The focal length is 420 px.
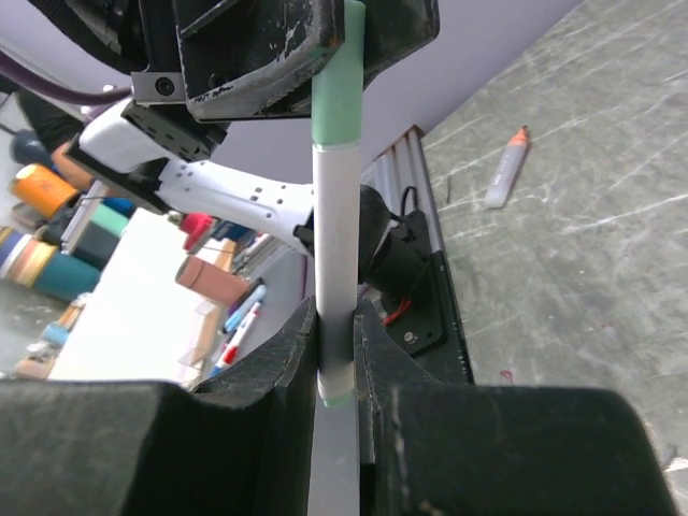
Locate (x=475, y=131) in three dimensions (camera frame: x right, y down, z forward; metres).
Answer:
(0.162, -0.162, 0.551)

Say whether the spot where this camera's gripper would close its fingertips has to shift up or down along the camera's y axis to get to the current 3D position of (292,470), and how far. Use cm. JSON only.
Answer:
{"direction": "down", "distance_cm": 2.4}

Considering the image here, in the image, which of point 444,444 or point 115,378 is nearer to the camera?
point 444,444

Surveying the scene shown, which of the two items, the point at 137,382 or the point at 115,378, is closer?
the point at 137,382

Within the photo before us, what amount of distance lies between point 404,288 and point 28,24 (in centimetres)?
60.1

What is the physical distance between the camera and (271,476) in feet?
0.219

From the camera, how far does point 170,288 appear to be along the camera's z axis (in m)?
2.422

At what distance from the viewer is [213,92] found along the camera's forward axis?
12.2cm

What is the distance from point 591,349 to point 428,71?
0.459 m

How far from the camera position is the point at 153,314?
2.315 m

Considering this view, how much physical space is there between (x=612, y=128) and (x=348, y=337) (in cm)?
38.2

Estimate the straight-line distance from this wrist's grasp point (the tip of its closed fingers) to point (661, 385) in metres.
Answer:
0.239

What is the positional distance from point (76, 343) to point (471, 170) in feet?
7.277

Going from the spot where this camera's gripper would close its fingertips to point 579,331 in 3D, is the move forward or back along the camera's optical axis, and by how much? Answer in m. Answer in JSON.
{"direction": "forward", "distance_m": 0.170}

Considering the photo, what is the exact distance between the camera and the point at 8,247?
2.097 metres

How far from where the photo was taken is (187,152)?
0.285 metres

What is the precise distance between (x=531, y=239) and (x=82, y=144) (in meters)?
0.450

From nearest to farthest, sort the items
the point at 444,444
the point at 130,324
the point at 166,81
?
1. the point at 444,444
2. the point at 166,81
3. the point at 130,324

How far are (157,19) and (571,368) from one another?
0.328m

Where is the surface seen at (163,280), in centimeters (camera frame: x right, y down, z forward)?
(-108.4, 14.1, 242.5)

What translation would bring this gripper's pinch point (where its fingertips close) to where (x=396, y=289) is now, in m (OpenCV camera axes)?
(0.054, 0.019, 0.314)

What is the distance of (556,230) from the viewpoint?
0.381 meters

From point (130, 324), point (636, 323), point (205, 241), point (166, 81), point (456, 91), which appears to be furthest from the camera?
point (130, 324)

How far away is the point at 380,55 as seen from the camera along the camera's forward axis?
87 millimetres

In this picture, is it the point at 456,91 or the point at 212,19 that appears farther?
the point at 456,91

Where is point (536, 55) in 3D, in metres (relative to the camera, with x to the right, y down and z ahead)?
(0.235, -0.255, 0.532)

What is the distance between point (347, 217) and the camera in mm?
116
